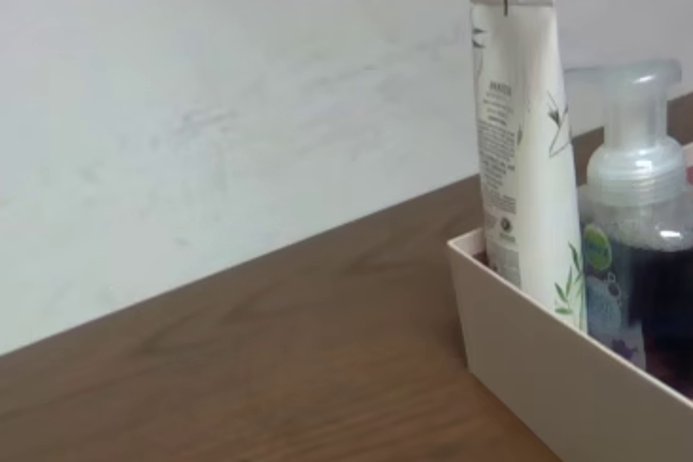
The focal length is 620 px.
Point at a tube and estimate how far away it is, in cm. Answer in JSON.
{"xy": [529, 180], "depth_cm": 29.1}
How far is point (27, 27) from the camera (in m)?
0.496
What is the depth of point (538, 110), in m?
0.273
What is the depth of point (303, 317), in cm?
50.3
